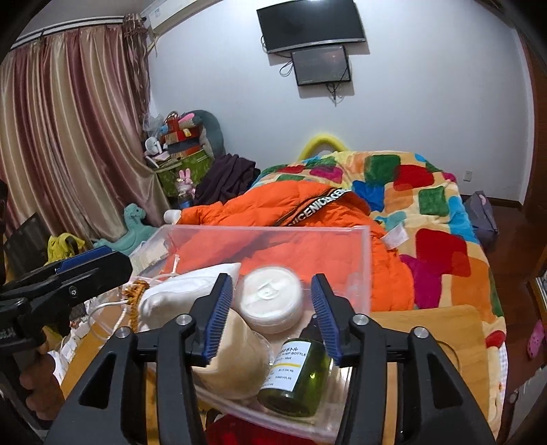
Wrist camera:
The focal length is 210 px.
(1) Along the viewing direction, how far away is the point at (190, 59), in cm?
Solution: The point at (190, 59) is at a depth of 136.4 cm.
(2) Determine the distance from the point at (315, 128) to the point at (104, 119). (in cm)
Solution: The vector from the point at (315, 128) to the point at (104, 119) has a length of 177.1 cm.
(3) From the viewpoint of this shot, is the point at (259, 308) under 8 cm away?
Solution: No
